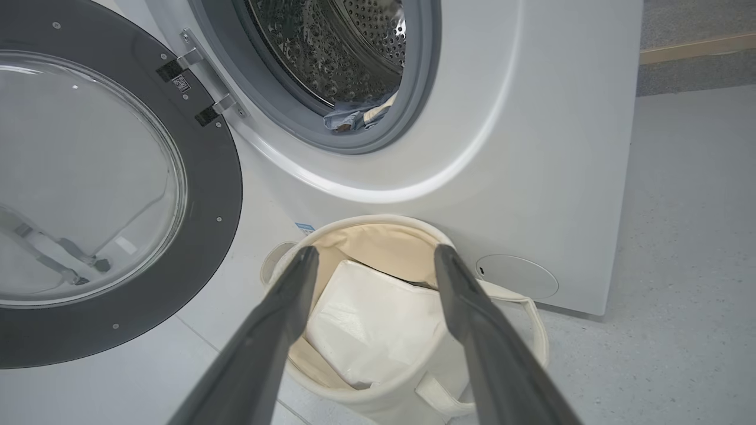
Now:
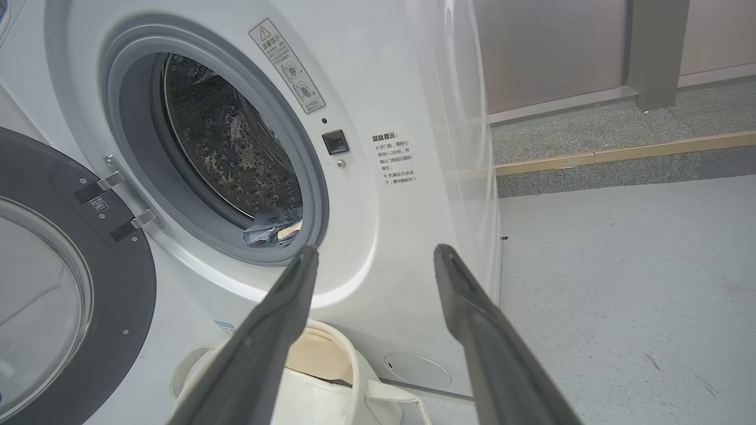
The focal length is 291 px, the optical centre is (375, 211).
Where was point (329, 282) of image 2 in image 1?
[422, 169]
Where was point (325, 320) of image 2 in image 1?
[413, 214]
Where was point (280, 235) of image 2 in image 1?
[366, 116]
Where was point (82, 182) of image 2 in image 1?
[163, 57]
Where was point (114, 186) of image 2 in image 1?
[192, 66]
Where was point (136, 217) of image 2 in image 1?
[216, 102]
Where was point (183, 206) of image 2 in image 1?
[261, 88]
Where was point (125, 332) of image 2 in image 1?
[219, 219]
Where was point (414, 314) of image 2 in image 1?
[533, 202]
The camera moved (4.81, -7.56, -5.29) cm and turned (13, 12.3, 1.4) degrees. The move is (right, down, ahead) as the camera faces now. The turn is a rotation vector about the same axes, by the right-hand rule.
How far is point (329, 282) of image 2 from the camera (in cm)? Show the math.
Same point in image 1: (422, 169)
Lens distortion: small
Without the rotation = (422, 169) rotated by (-13, -12.3, -1.4) degrees = (359, 235)
Disparity in y = 235 - 282 = -47 px
Pixels from centre = 235 - 211 = 24 px
Depth = (focal length × move down - pixels from centre × move ahead) / disparity = (291 × (-7.56) - 24 × (-5.29)) / (-47) = (-2199.96 - (-126.96)) / (-47) = -2073 / (-47) = 44.1 cm
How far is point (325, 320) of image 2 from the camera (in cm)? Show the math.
Same point in image 1: (413, 214)
Lens distortion: small
Without the rotation = (413, 214) rotated by (-13, -12.3, -1.4) degrees = (351, 281)
Disparity in y = 281 - 320 = -39 px
Pixels from centre = 281 - 211 = 70 px
Depth = (focal length × move down - pixels from centre × move ahead) / disparity = (291 × (-7.56) - 70 × (-5.29)) / (-39) = (-2199.96 - (-370.3)) / (-39) = -1829.66 / (-39) = 46.9 cm
